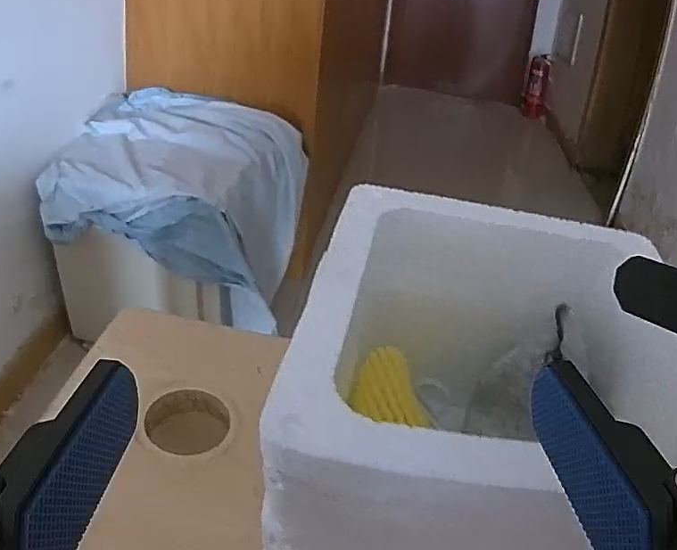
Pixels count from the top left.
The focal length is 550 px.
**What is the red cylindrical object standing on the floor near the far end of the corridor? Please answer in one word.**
Extinguisher

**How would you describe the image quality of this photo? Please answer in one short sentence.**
The image is somewhat soft and grainy, with fine detail lost.

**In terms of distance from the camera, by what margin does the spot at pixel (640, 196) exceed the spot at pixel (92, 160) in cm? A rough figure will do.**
77

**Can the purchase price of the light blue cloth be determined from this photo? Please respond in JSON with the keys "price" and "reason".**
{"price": null, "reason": "The price cannot be determined from the photo."}

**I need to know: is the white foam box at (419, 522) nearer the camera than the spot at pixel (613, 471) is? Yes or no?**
no

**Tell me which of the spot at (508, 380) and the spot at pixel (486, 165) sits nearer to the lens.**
spot at (508, 380)

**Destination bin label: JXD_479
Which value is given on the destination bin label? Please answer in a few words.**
The value is JXD_479.

